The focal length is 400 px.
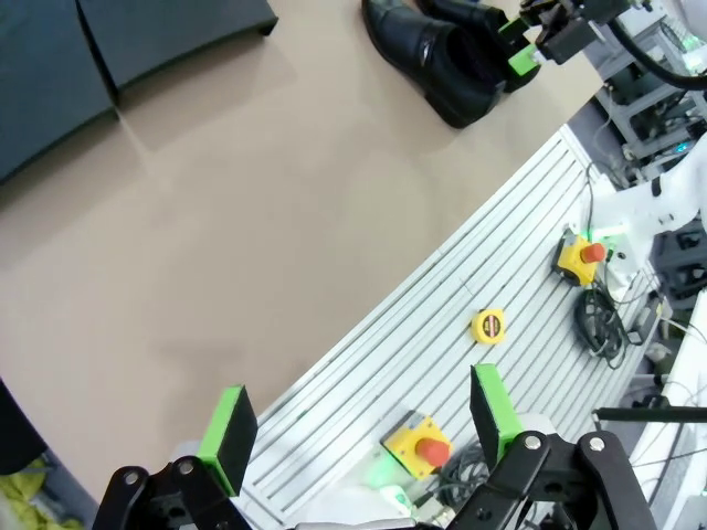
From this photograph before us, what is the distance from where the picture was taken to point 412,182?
1.681 feet

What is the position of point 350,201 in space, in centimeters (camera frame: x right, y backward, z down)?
(-0.6, -47.9, -8.4)

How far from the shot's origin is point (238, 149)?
0.443m

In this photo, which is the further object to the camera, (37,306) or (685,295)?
(685,295)

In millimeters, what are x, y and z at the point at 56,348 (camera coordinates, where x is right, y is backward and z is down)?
(-319, -341, 82)

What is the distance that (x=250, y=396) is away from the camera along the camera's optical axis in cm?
40.5

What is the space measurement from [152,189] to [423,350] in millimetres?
460

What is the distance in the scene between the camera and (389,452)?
1.826 feet

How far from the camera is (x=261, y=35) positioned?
0.476 meters

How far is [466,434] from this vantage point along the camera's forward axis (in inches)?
24.88

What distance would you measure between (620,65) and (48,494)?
342.6cm

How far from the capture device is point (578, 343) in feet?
2.451

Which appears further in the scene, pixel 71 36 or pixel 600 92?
pixel 600 92

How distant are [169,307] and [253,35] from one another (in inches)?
14.67

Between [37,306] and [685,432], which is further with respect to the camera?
[685,432]

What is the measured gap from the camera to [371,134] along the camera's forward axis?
1.653ft

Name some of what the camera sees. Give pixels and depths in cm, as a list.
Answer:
- pale ribbed panel [441,330]: 64.8 cm
- stand [132,34]: 34.6 cm

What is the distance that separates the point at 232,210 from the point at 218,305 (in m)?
0.106
